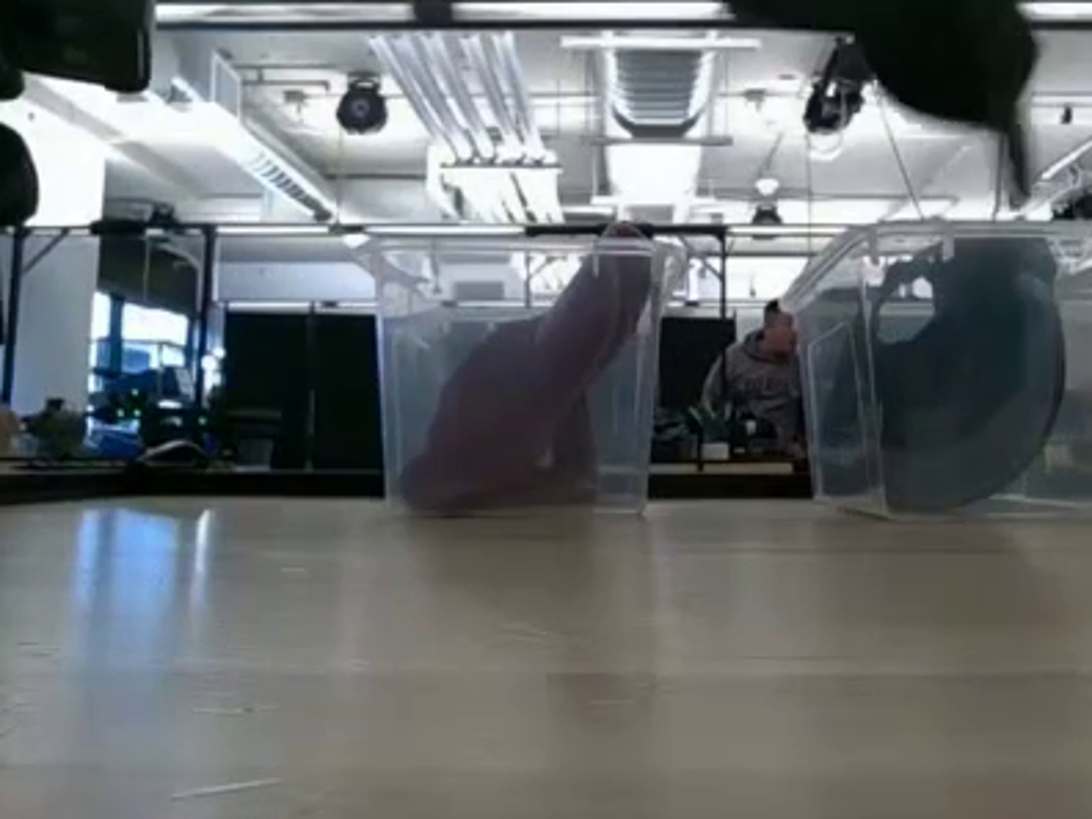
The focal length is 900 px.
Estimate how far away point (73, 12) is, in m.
0.304
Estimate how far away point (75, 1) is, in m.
0.299
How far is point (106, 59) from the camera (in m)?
0.326
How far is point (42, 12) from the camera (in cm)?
30.2
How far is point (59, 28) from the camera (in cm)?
31.0
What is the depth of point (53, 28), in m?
0.310
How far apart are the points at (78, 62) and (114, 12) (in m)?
0.034
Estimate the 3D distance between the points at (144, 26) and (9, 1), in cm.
3.9
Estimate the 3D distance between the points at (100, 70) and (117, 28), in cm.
2.6
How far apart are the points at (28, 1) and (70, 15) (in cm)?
1.2
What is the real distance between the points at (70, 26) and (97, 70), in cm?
2.4
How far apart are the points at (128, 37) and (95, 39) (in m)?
0.011
